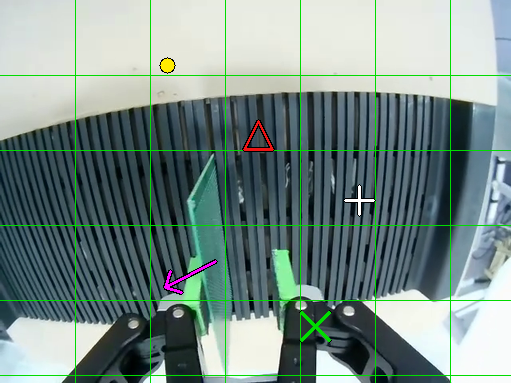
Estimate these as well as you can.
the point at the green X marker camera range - 9.5 cm.
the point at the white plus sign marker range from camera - 20.3 cm.
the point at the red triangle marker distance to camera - 18.1 cm.
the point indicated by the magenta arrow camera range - 21.6 cm.
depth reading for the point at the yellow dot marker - 17.4 cm.
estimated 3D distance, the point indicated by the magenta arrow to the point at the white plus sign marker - 16.5 cm.
